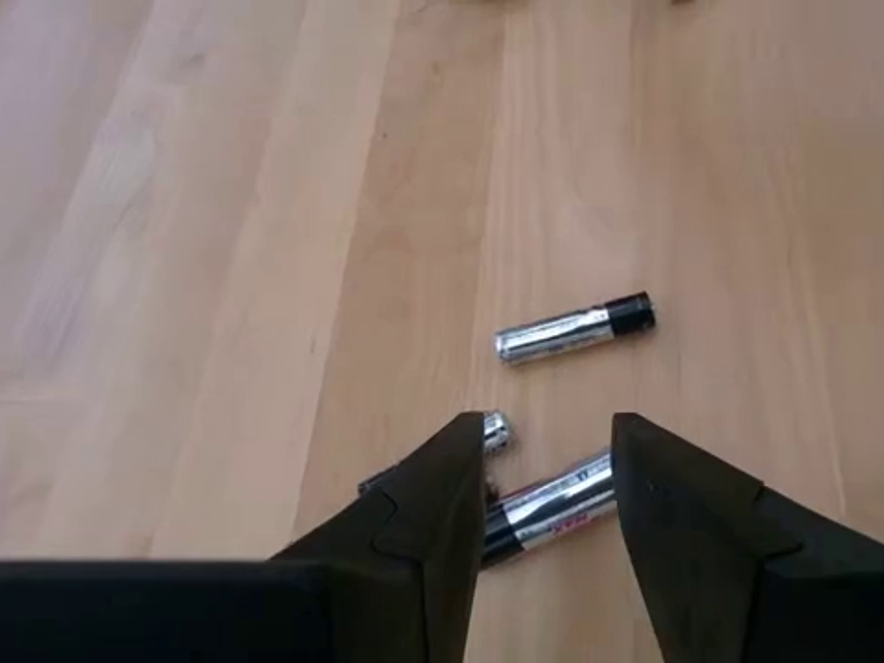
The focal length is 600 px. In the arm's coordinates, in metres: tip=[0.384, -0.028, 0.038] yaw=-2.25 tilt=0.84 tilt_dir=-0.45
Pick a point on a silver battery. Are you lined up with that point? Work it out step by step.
Silver battery: at (551, 505)
Where the gripper would land if it went straight down: (586, 485)
Offset right in the picture ≈ -0.008 m
Offset up in the picture ≈ -0.004 m
Picture right, in the arm's axes = (cos(yaw), sin(yaw)) = (cos(-2.25), sin(-2.25)) = (-0.628, -0.778)
Picture up, in the arm's axes = (-sin(yaw), cos(yaw)) = (0.778, -0.628)
Move = offset right · picture right + offset up · picture up = -0.008 · (-0.628, -0.778) + (-0.004) · (0.778, -0.628) = (0.002, 0.009) m
New position = tip + move = (0.384, -0.028) + (0.002, 0.009) = (0.386, -0.019) m
Length of the move = √(0.002² + 0.009²) = 0.009 m
Lined up (within 0.02 m)? 0.009 < 0.02, so yes
